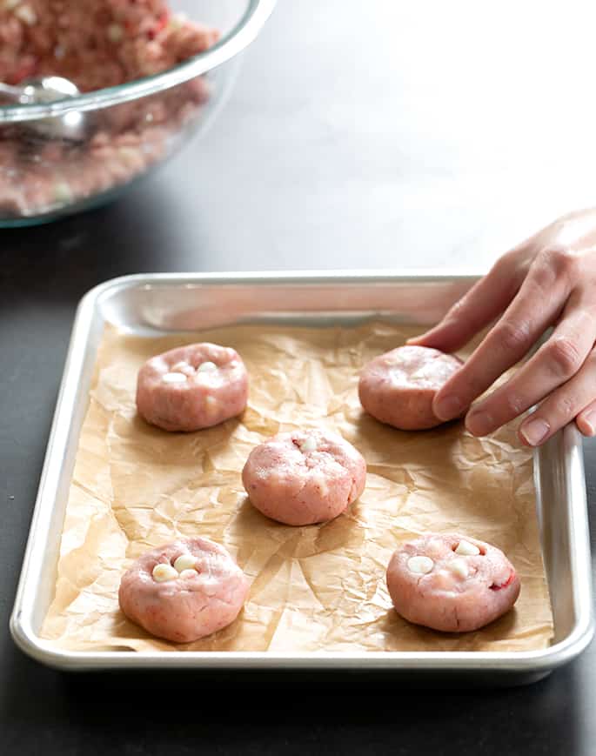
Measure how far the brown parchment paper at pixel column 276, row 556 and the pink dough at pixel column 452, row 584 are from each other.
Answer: Somewhere around 8.7 centimetres.
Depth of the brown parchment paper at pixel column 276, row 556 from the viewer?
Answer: It's 84.1 centimetres away.
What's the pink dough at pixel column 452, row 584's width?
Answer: 5.6 centimetres, roughly.
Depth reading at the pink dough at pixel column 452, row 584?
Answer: Roughly 79.8 centimetres from the viewpoint.
